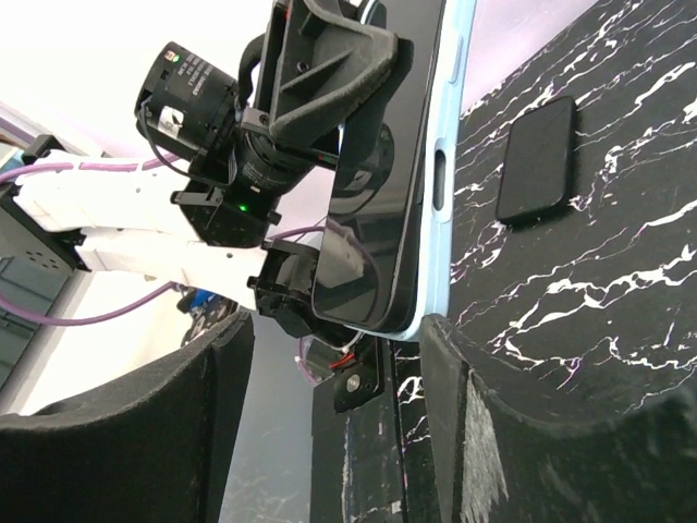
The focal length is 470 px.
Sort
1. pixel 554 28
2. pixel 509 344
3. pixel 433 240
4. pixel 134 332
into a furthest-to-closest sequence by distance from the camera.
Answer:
pixel 134 332
pixel 554 28
pixel 509 344
pixel 433 240

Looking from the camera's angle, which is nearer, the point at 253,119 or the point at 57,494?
the point at 57,494

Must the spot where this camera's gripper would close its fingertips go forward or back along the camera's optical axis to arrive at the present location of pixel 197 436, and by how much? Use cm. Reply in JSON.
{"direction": "back", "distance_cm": 5.4}

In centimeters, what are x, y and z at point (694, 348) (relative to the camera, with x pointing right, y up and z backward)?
(21.9, -5.5, -29.0)

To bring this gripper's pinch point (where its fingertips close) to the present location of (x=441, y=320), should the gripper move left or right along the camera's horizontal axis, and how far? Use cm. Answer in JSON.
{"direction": "right", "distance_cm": 3.1}

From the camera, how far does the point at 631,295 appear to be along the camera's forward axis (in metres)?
0.339

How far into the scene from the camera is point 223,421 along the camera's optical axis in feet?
0.374

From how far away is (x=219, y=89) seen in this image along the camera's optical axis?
312 millimetres

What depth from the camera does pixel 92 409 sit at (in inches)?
2.87

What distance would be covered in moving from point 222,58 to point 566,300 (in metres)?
0.527

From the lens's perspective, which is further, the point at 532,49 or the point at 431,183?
the point at 532,49

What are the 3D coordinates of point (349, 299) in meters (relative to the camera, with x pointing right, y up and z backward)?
(0.000, -0.014, -0.177)

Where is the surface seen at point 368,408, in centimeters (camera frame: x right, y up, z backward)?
(2.1, -15.4, -49.4)

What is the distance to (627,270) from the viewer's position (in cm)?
35.1

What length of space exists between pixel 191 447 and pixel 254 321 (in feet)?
2.457

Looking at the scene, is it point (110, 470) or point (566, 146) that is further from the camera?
point (566, 146)

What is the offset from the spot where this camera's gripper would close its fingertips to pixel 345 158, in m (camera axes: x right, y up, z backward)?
(0.003, 0.064, -0.056)

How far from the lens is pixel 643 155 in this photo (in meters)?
0.396

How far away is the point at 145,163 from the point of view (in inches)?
16.37

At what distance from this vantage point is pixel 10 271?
2.190 metres

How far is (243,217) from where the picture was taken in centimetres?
37.5

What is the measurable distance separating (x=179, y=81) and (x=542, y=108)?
0.389 meters

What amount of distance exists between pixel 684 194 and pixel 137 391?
1.314 feet

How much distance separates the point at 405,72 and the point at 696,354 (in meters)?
0.262

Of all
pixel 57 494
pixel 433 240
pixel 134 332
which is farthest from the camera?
pixel 134 332

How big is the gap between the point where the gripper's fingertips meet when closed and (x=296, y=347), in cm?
53.6

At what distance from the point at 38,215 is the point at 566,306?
1.575ft
